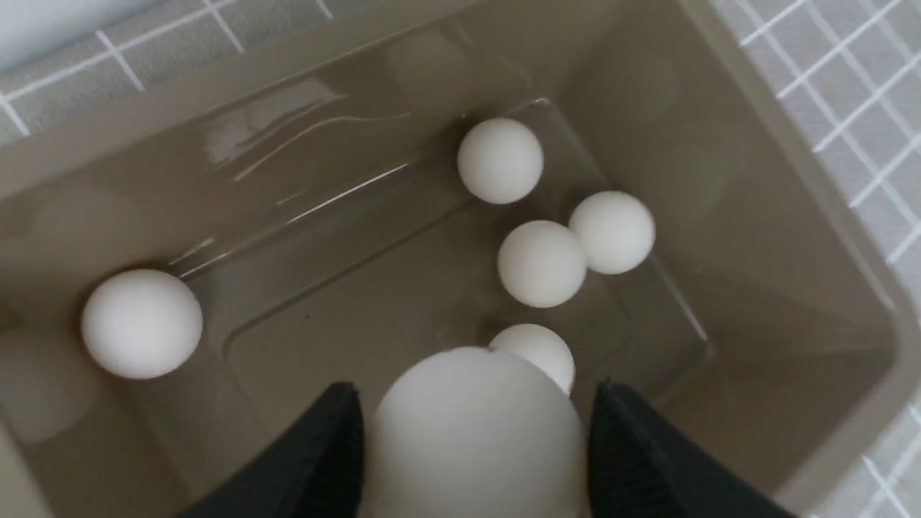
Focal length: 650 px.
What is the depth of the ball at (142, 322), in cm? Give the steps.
Actual size ≈ 4.1 cm
Opposite edges: (142, 270), (142, 378)
Size in the image = 378 - 270 = 108 px
Depth = focal length × actual size / size in the image = 650 × 4.1 / 108 = 24.7 cm
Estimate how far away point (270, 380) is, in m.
0.27
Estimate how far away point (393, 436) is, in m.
0.11
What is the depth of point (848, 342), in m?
0.28
